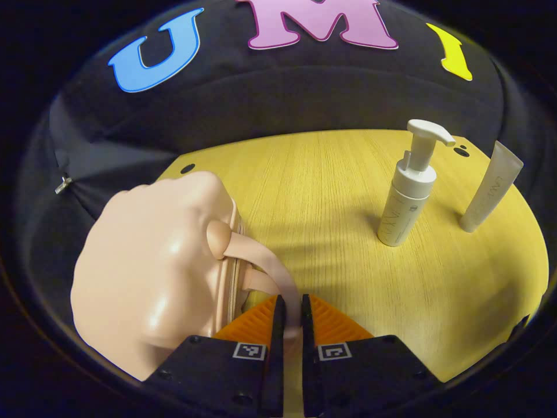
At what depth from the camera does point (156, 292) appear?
9.9 cm

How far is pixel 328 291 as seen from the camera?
204mm

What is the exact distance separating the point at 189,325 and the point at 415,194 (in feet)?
0.760

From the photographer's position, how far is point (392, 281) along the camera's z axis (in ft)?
0.610

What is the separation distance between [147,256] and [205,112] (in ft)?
1.654

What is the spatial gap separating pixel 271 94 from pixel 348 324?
1.702ft

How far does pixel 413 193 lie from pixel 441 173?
26.8 centimetres

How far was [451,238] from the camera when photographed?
19.0 centimetres

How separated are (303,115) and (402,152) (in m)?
0.281

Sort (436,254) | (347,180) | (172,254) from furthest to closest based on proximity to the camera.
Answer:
(347,180), (436,254), (172,254)

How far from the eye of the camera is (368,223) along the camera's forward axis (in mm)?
258

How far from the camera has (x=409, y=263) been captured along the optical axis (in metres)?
0.194

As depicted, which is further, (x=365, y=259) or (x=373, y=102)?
(x=373, y=102)

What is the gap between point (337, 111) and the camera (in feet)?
1.379

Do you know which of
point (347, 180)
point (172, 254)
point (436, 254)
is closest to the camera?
point (172, 254)

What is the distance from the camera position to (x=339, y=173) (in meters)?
0.356

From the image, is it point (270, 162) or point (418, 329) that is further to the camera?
point (270, 162)

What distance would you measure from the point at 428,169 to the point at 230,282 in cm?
21.6

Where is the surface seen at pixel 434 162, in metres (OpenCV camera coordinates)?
(0.360, -0.129, 0.311)

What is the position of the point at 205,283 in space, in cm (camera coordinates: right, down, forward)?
(-5.8, 6.5, 12.8)

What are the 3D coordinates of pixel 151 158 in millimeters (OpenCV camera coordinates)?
(-516, -227, 597)

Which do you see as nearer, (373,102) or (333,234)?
(333,234)

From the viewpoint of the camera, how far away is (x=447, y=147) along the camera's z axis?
33.9 cm
